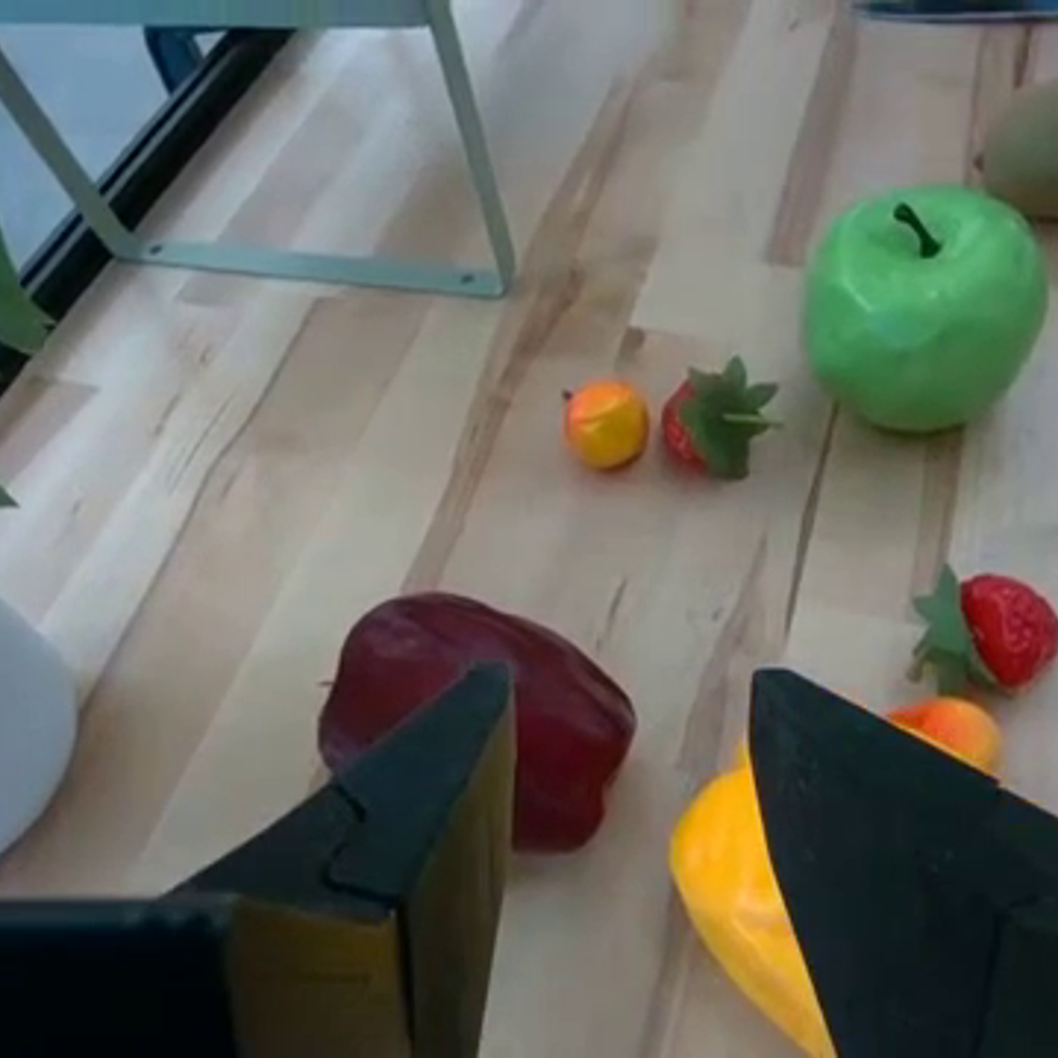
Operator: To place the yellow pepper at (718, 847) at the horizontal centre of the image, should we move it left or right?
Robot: left
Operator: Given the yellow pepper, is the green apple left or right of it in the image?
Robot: right
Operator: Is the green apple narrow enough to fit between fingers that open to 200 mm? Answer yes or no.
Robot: yes
